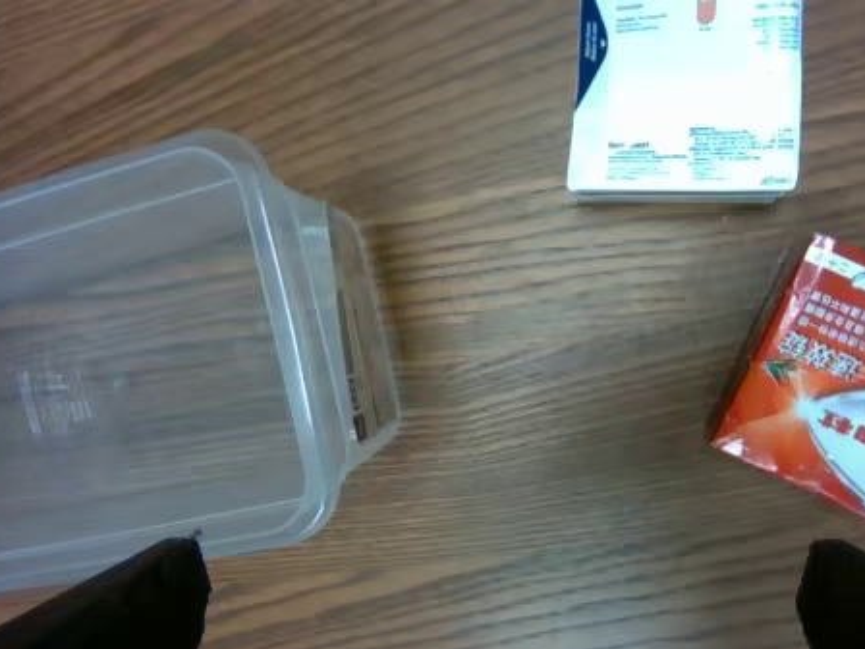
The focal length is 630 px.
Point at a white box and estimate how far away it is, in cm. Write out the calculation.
Location: (686, 116)
Opposite edges: (577, 98), (799, 102)
Size in the image = sqrt((799 - 577)**2 + (102 - 98)**2) = 222 px
Physical size ~ 7.6 cm
Distance from the camera = focal length * physical size / size in the image = 630 * 7.6 / 222 = 21.6 cm
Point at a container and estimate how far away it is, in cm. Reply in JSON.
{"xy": [134, 325], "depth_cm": 32.0}
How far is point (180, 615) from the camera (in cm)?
9.0
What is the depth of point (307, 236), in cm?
21.4
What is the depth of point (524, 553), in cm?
28.4
